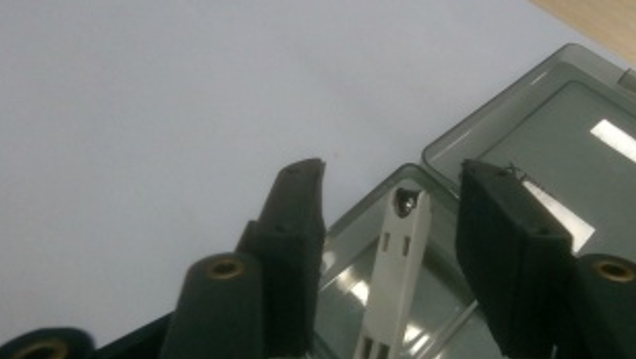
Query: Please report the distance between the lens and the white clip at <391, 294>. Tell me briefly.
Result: The depth is 15.4cm.
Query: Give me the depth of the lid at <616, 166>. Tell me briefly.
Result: Its depth is about 19.6cm.
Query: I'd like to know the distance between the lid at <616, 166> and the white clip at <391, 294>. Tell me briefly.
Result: Just about 12.8cm.
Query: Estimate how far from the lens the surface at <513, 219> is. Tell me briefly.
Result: I'd estimate 7.5cm.
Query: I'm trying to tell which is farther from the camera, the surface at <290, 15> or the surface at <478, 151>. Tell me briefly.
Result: It would be the surface at <290, 15>.
